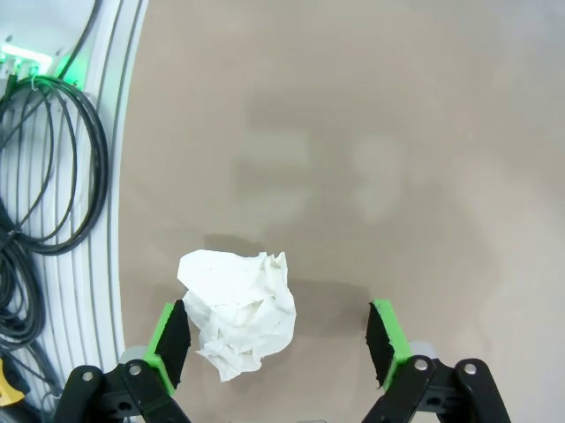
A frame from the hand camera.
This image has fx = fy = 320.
Q1. the crumpled paper near (240,322) how wide
Tell me briefly.
A1. The crumpled paper near (240,322): about 4.4 centimeters.

Q2. What distance separates the desk near (397,132) from the camera? Tell me briefly.
A2. Approximately 13.4 centimeters.

